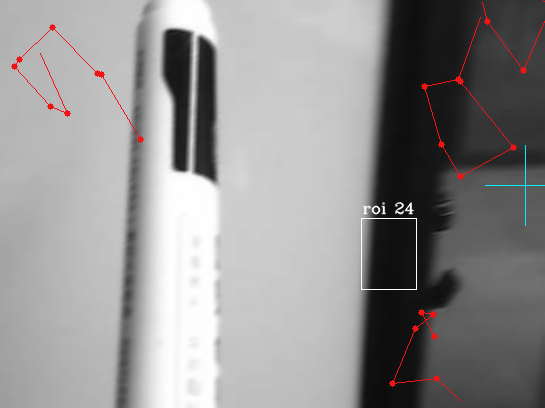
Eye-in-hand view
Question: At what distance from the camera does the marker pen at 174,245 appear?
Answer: The camera sees the marker pen at 174,245 at a depth of 9.8 cm.

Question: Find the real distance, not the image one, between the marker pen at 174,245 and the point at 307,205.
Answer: A straight line from the marker pen at 174,245 to the point at 307,205 would be 31.6 cm long.

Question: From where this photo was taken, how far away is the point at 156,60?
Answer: The depth of the point at 156,60 is 11.0 cm.

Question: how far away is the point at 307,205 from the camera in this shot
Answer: The z-distance from the camera to the point at 307,205 is 41.2 cm.

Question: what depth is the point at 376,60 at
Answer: The point at 376,60 appears at a camera distance of 38.6 cm.

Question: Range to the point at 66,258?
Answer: The camera is separated from the point at 66,258 by 40.7 cm.

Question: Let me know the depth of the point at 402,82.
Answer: The point at 402,82 is at a depth of 39.1 cm.

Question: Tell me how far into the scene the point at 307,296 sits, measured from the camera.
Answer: From the lens, the point at 307,296 is about 43.5 cm away.

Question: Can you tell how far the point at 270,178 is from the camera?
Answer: The camera is separated from the point at 270,178 by 40.4 cm.

